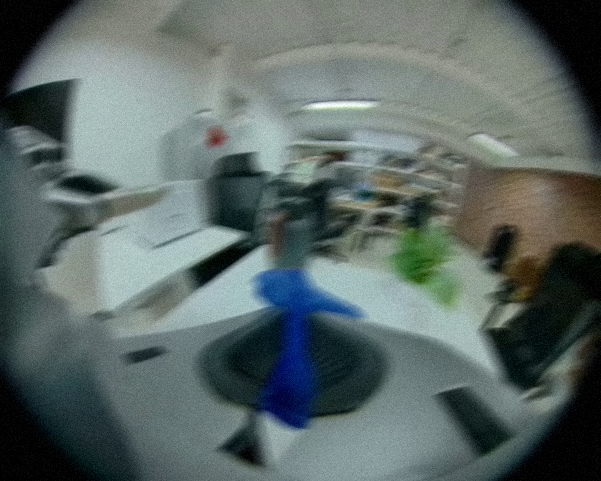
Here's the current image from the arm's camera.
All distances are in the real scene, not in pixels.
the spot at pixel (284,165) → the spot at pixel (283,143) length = 1.6 ft.
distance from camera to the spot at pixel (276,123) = 8.1 ft.
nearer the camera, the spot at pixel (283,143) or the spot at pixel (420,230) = The spot at pixel (420,230).
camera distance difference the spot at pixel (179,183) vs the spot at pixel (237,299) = 0.6 ft.
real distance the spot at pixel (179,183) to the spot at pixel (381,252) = 8.8 ft.
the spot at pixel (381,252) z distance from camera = 7.3 ft.
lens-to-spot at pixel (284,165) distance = 10.0 ft.
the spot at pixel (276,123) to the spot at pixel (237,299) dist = 11.0 ft.
